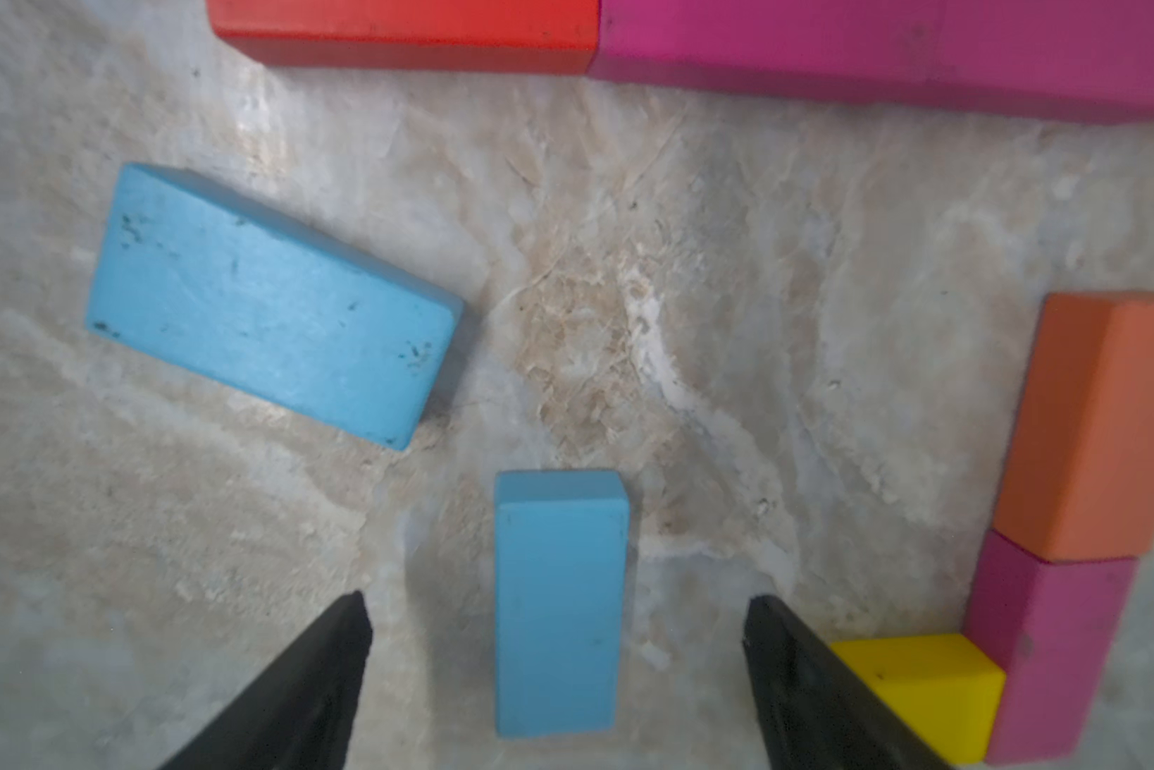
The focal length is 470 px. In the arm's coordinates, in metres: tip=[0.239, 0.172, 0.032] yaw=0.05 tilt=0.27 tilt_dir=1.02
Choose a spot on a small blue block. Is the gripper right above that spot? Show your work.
Small blue block: at (559, 603)
Where the gripper would land: (562, 587)
Gap right in the picture ≈ 0.000 m
Gap up in the picture ≈ -0.005 m
Picture right, in the arm's axes = (cos(yaw), sin(yaw)) = (cos(0.05), sin(0.05)) = (0.999, 0.050)
Picture up, in the arm's axes = (-sin(yaw), cos(yaw)) = (-0.050, 0.999)
Move = gap right * picture right + gap up * picture up = 0.000 * (0.999, 0.050) + (-0.005) * (-0.050, 0.999) = (0.000, -0.005) m
Goal = tip + move = (0.239, 0.172) + (0.000, -0.005) = (0.239, 0.167) m
Length of the move = sqrt(0.000^2 + (-0.005)^2) = 0.005 m
Lined up (within 0.02 m)? 0.005 < 0.02, so yes
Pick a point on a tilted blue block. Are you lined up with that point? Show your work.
Tilted blue block: at (270, 302)
Where the gripper would land: (562, 587)
Gap right in the picture ≈ -0.051 m
Gap up in the picture ≈ 0.060 m
Picture right, in the arm's axes = (cos(yaw), sin(yaw)) = (cos(0.05), sin(0.05)) = (0.999, 0.050)
Picture up, in the arm's axes = (-sin(yaw), cos(yaw)) = (-0.050, 0.999)
Move = gap right * picture right + gap up * picture up = -0.051 * (0.999, 0.050) + 0.060 * (-0.050, 0.999) = (-0.054, 0.057) m
Goal = tip + move = (0.239, 0.172) + (-0.054, 0.057) = (0.185, 0.229) m
Length of the move = sqrt((-0.054)^2 + 0.057^2) = 0.079 m
Lined up (within 0.02 m)? 0.079 >= 0.02, so no
